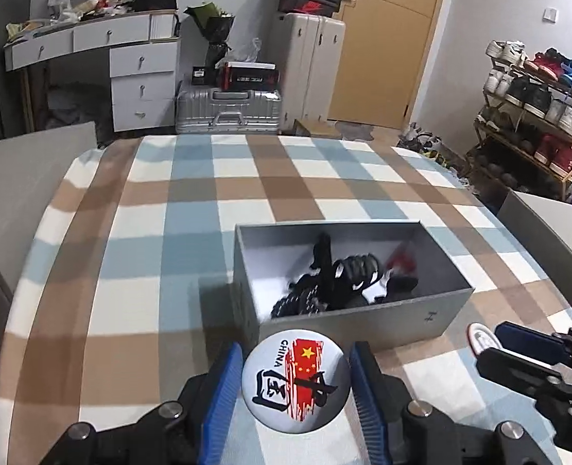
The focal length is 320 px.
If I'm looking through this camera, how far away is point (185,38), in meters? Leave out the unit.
1.552
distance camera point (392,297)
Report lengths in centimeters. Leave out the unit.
25.1
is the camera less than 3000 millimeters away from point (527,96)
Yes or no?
Yes
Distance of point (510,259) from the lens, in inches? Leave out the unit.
15.3
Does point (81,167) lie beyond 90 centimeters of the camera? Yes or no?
No
